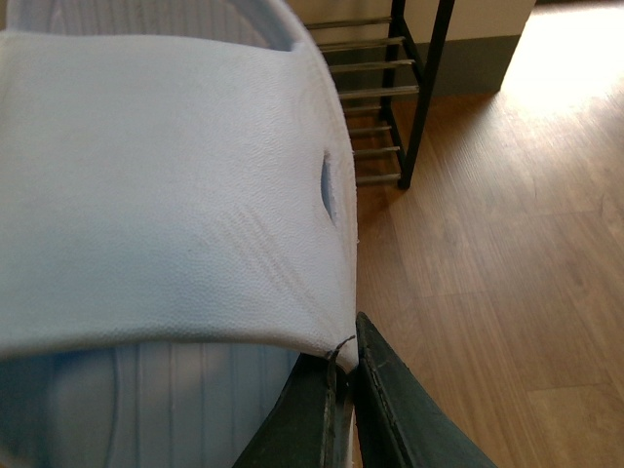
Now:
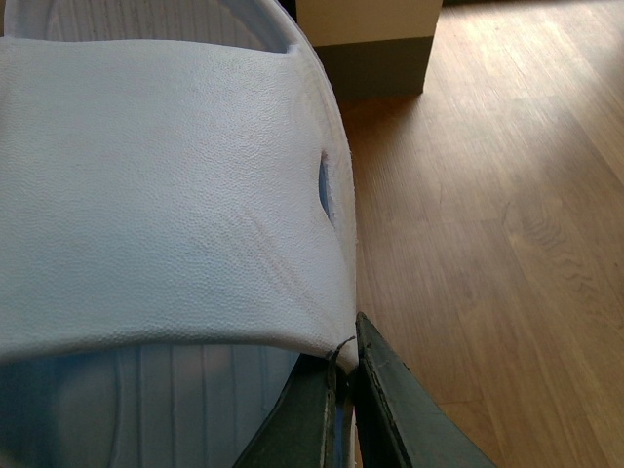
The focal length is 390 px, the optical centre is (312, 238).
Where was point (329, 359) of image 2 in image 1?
on the gripper
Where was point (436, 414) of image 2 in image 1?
on the gripper
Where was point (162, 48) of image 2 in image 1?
moved
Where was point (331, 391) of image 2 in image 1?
on the gripper
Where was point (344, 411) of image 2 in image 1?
on the gripper
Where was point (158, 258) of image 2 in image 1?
moved
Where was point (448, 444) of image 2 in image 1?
on the gripper
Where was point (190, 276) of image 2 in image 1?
moved
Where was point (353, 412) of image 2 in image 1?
on the gripper
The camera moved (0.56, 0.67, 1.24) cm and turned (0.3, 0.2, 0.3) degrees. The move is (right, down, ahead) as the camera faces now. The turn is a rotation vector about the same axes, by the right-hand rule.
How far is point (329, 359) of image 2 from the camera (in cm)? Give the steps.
Same point in image 1: it moves with the camera, so can't triangulate
Depth ≈ 7.5 cm
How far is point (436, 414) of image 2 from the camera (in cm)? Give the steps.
Same point in image 1: it moves with the camera, so can't triangulate
Depth ≈ 6.6 cm
